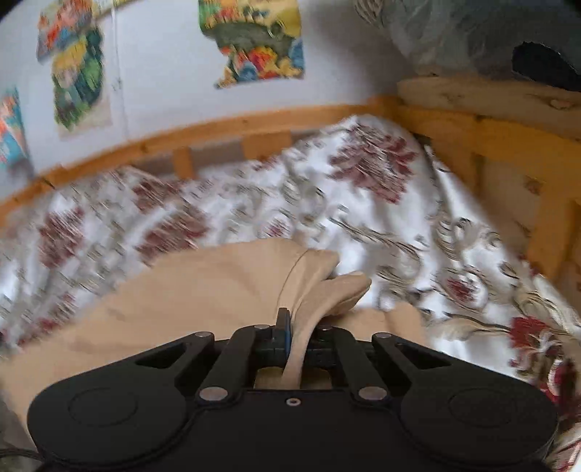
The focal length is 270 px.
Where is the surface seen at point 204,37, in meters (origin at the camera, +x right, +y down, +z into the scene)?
(-0.239, -0.565, 0.526)

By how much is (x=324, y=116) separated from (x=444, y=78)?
12.12 inches

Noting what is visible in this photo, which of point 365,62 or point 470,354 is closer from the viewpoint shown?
point 470,354

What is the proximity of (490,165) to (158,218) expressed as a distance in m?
0.61

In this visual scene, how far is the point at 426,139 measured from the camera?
433 mm

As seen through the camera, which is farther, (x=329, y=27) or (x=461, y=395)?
(x=329, y=27)

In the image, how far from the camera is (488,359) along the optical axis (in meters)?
0.13

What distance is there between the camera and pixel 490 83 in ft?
0.76

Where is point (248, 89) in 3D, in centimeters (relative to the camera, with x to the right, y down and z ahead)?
(-12.1, -42.0, 61.0)

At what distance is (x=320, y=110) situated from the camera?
0.58 meters

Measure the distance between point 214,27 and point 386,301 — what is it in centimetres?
75.4

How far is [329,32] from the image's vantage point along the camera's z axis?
52.9 centimetres

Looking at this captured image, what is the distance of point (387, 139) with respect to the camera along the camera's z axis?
1.446 ft

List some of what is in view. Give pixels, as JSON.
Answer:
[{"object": "beige garment", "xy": [203, 291]}]

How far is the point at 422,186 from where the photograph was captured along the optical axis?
15.17 inches

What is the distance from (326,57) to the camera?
0.57 meters

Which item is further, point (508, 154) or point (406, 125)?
point (406, 125)

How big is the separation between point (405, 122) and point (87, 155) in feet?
3.07
